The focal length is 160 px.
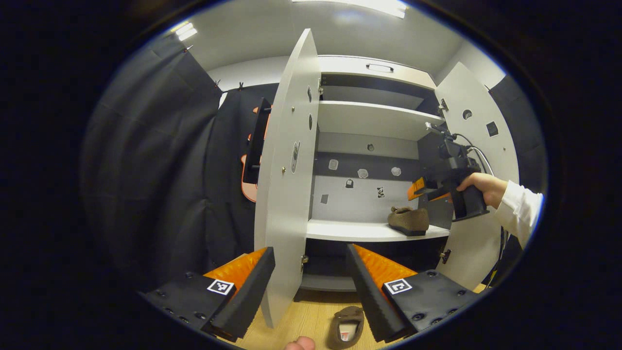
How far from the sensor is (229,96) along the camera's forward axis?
105.0cm

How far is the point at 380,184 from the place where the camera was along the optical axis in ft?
2.380

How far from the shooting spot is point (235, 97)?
1.069 meters

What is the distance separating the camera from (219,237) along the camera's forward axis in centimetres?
91.1

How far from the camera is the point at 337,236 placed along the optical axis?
17.08 inches

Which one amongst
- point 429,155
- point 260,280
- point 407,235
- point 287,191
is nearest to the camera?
point 260,280

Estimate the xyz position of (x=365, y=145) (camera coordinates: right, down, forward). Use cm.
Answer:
(28.3, -18.5, 75.6)

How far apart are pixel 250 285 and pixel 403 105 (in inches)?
37.01

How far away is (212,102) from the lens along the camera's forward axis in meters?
0.883

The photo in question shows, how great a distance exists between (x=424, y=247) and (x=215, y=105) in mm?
1657

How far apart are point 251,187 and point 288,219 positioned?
2.708ft

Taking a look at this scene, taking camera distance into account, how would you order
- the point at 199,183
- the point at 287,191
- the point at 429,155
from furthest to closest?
the point at 199,183 > the point at 429,155 > the point at 287,191

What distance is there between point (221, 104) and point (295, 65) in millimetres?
1160

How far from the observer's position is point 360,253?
0.122m

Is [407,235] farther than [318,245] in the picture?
No

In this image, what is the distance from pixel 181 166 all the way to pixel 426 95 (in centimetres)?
137.9

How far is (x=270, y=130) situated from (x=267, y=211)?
0.111 meters

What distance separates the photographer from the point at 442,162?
0.473 metres

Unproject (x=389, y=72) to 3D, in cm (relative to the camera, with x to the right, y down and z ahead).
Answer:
(35.6, -53.4, 47.4)

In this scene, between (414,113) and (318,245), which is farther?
(318,245)

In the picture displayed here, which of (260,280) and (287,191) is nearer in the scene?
(260,280)

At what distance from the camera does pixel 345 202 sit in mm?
740

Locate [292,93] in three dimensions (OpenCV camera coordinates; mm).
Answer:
(-29, -153, 215)
